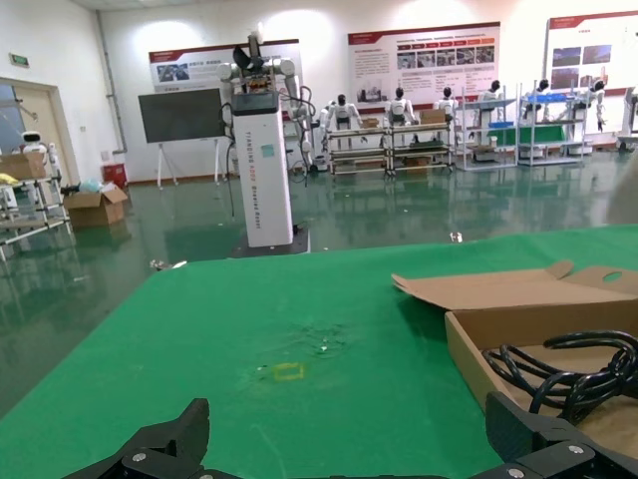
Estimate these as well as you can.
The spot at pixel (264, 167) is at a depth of 2.75 m.
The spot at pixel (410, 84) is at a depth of 6.43 m.
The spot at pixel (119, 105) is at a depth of 6.67 m.
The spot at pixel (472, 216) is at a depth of 3.71 m.
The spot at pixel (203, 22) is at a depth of 6.25 m.
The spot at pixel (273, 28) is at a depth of 6.25 m.
